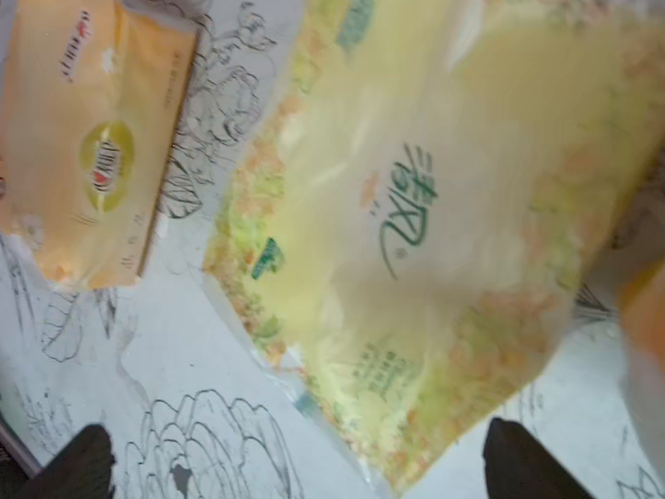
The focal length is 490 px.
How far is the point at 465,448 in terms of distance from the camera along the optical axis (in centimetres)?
16.9

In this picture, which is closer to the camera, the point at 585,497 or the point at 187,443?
the point at 585,497

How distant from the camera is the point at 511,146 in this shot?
110 millimetres

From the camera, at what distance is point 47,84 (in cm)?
20.1

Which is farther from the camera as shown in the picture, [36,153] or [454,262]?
[36,153]

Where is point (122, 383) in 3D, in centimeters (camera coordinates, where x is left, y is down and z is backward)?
(11.6, 6.7, -27.1)

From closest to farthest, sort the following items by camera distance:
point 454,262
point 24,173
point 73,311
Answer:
point 454,262
point 24,173
point 73,311

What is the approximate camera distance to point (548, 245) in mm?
110

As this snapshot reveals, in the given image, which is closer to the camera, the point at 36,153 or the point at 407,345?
the point at 407,345

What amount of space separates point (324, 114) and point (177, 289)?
0.443 ft

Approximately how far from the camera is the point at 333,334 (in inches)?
5.57

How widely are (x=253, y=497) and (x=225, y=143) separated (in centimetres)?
14.4

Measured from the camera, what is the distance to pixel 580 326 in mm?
144

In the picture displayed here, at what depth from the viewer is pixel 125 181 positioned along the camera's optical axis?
0.672ft

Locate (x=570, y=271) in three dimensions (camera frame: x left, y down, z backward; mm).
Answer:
(-50, 3, -109)

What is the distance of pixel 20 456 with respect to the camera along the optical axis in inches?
13.70

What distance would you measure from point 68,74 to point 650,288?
206mm

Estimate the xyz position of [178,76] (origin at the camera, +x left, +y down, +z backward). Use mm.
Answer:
(70, -73, -207)

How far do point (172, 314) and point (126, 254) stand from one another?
3.6 centimetres

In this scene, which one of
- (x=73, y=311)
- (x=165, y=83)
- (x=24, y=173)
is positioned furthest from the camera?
(x=73, y=311)

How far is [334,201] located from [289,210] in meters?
0.017

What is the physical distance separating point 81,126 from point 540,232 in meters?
0.174

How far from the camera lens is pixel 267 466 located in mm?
218
